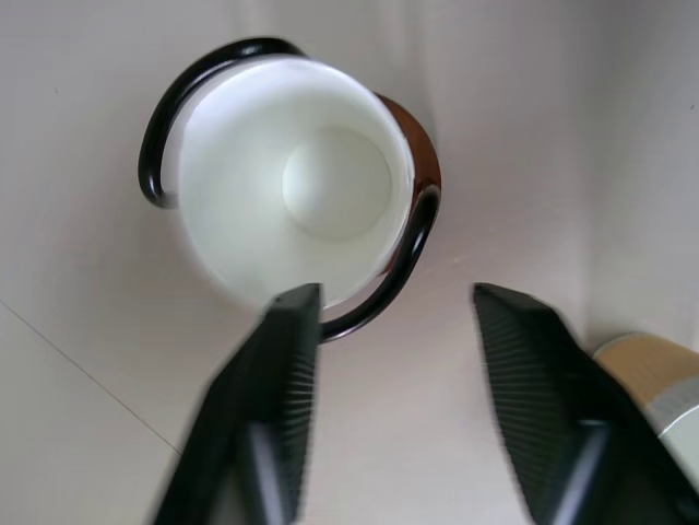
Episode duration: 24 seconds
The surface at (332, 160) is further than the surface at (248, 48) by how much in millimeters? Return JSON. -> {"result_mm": 100}
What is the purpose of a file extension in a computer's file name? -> A file extension indicates the format of the file and helps the operating system select a suitable program to open it.
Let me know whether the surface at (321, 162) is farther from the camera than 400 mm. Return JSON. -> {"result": false}
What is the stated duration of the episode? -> 24 seconds
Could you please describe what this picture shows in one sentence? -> Two black ribbed gripper fingers extend over a pale surface, near an empty white-lined cup with curved black pieces around it, while a brown and white cup-like object is partly visible at the right edge.
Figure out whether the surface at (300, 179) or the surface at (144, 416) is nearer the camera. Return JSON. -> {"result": "surface at (300, 179)"}
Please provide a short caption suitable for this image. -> Gripper approaching an empty cup
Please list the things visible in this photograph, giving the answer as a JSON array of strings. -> ["white-lined cup", "curved black handles or bands", "brown and white cup-like object", "black ribbed gripper fingers", "pale surface"]
